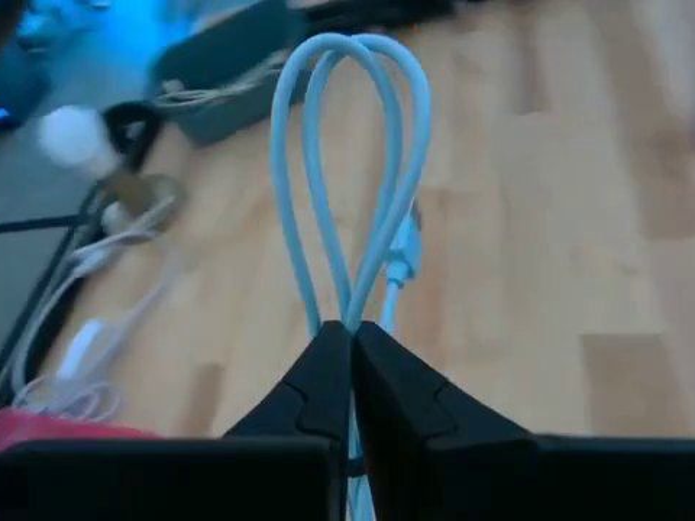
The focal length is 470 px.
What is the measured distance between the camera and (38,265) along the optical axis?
2065 millimetres

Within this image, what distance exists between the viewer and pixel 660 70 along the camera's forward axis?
1.450 feet

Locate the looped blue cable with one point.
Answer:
(349, 174)

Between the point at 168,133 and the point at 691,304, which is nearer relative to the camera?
the point at 691,304

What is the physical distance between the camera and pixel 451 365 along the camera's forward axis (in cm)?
34.0

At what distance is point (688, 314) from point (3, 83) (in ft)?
12.570

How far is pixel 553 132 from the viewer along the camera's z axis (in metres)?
0.438

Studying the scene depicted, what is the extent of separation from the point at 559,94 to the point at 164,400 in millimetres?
461

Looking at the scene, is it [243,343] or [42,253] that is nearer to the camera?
[243,343]

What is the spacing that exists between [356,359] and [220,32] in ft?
2.075

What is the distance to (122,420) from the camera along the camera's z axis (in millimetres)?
393

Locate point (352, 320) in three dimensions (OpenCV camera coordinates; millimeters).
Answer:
(1, 13, 105)

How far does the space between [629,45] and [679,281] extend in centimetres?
26.9

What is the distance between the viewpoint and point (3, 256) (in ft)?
7.234

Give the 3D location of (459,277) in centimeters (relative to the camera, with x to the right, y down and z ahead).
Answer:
(8.8, 1.3, 38.0)

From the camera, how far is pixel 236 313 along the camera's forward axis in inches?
16.79

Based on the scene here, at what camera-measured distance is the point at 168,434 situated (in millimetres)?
372

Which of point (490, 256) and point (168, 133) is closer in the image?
point (490, 256)
